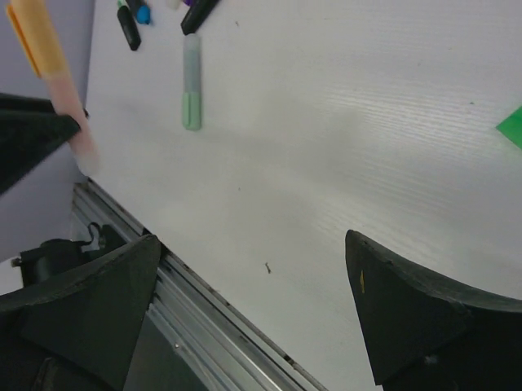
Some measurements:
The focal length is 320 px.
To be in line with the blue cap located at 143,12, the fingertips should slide 16 cm left.
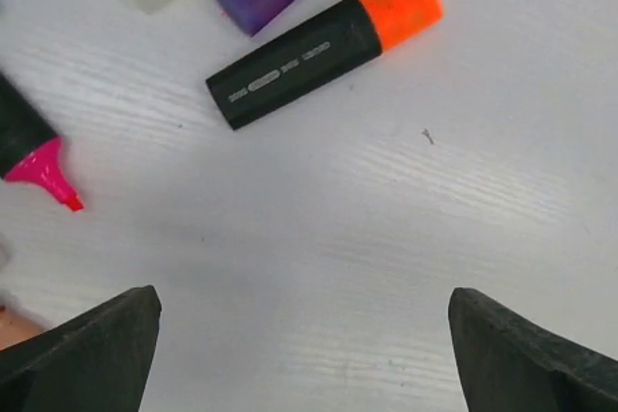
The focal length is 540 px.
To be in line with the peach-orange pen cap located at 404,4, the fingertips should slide 4 cm right.
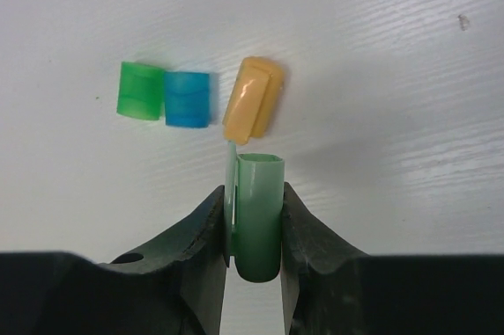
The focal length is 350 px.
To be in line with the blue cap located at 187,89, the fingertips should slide 4 cm left.
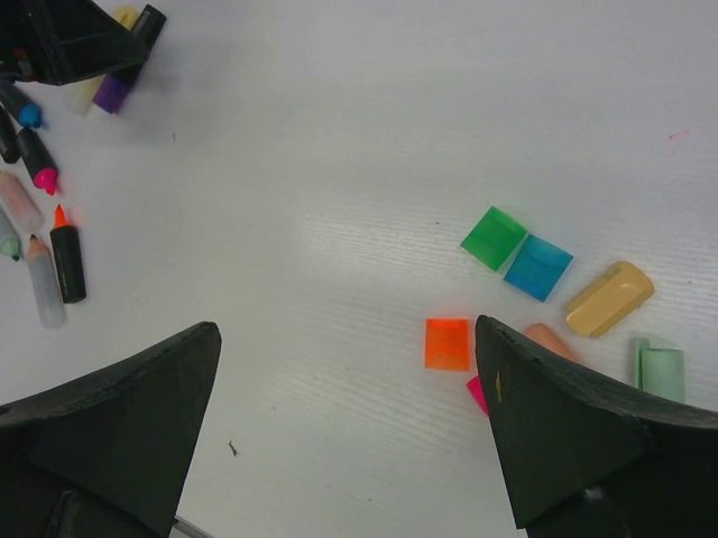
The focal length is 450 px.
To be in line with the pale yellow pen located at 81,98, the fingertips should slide 27 cm left.
